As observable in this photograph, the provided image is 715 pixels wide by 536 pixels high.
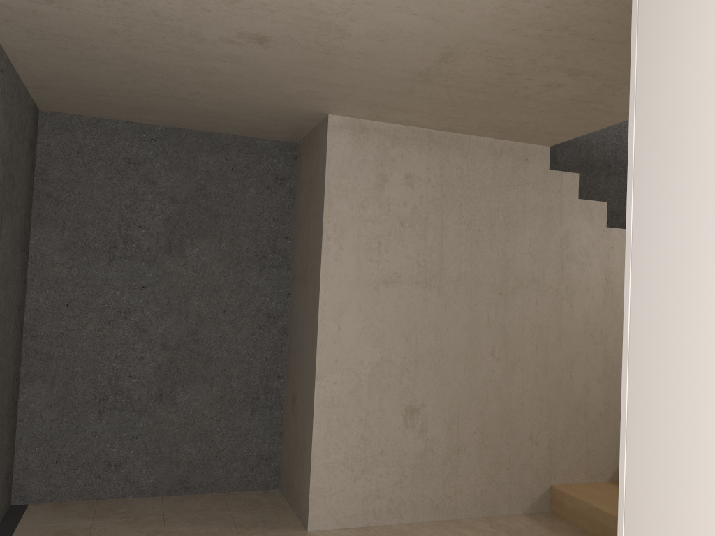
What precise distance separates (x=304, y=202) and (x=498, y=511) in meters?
2.42

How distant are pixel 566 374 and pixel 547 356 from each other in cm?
20

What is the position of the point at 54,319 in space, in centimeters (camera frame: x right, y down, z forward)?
(-194, 33, 397)

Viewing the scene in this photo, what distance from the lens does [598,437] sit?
435 centimetres

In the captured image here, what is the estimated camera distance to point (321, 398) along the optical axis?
371cm

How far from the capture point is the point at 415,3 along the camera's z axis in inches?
90.8

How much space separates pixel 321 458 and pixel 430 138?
211 centimetres

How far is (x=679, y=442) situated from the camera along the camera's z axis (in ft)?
4.35

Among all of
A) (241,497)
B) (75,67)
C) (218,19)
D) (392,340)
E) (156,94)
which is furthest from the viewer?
(241,497)

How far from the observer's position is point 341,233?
3.78m

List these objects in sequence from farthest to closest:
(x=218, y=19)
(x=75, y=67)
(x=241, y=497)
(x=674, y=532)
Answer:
1. (x=241, y=497)
2. (x=75, y=67)
3. (x=218, y=19)
4. (x=674, y=532)

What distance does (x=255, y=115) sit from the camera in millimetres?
3868

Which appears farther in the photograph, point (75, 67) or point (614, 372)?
point (614, 372)

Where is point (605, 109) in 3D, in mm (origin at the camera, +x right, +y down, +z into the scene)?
(1373, -879, 3425)

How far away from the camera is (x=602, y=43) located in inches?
101

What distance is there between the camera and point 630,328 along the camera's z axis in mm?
1476

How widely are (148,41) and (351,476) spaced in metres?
2.64

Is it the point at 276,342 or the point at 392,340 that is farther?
the point at 276,342

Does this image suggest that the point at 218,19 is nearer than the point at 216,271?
Yes

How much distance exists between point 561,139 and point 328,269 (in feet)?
5.83

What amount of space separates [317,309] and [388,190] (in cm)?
87

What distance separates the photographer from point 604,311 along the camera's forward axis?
4.40 metres

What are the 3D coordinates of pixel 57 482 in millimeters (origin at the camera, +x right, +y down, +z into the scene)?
(-1912, 1369, 3947)
